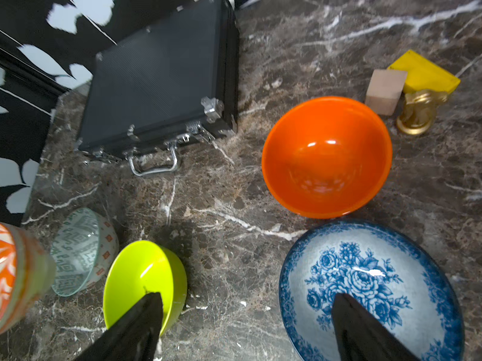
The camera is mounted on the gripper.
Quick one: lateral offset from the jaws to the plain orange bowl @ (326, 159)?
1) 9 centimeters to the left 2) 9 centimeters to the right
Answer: 2) 9 centimeters to the right
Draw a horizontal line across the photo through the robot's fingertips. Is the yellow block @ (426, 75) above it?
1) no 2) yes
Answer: 2) yes
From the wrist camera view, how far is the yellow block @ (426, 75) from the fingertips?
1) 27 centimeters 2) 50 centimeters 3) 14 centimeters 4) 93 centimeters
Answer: 1) 27 centimeters
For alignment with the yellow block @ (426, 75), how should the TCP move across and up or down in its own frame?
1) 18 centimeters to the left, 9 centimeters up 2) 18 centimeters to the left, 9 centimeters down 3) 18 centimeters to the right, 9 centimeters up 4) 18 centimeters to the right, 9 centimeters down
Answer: 3) 18 centimeters to the right, 9 centimeters up
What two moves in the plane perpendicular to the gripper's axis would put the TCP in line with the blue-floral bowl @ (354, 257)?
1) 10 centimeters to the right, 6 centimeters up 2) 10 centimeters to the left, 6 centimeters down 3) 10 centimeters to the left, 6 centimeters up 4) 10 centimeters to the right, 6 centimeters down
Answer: 4) 10 centimeters to the right, 6 centimeters down
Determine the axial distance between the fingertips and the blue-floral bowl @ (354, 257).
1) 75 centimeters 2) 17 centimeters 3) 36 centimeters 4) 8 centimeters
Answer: 4) 8 centimeters
